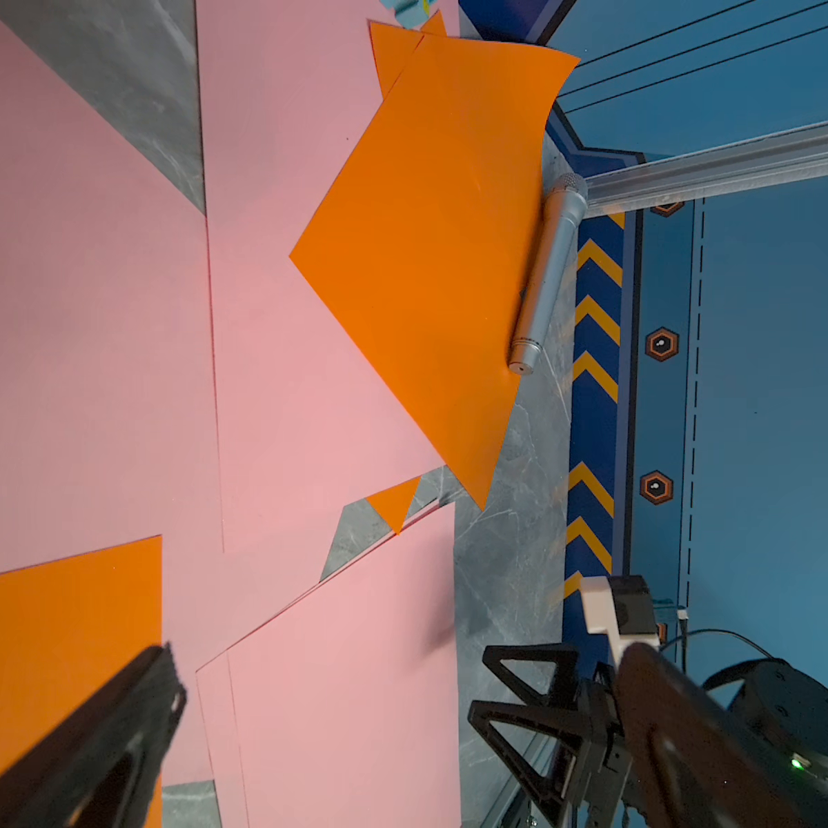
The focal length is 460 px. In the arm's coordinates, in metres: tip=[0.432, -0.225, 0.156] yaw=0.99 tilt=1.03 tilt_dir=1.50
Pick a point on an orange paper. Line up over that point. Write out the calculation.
Orange paper: at (412, 251)
Where the gripper would land: (101, 545)
Error right in the picture ≈ 0.201 m
Error up in the picture ≈ 0.145 m
Picture right, in the arm's axes = (cos(yaw), sin(yaw)) = (cos(0.99), sin(0.99)) = (0.549, 0.836)
Picture up, in the arm's axes = (-sin(yaw), cos(yaw)) = (-0.836, 0.549)
Move = error right * picture right + error up * picture up = 0.201 * (0.549, 0.836) + 0.145 * (-0.836, 0.549) = (-0.011, 0.248) m
New position = tip + move = (0.432, -0.225) + (-0.011, 0.248) = (0.421, 0.023) m
Length of the move = sqrt((-0.011)^2 + 0.248^2) = 0.248 m
Lined up to begin with (within 0.02 m)? 0.248 >= 0.02, so no
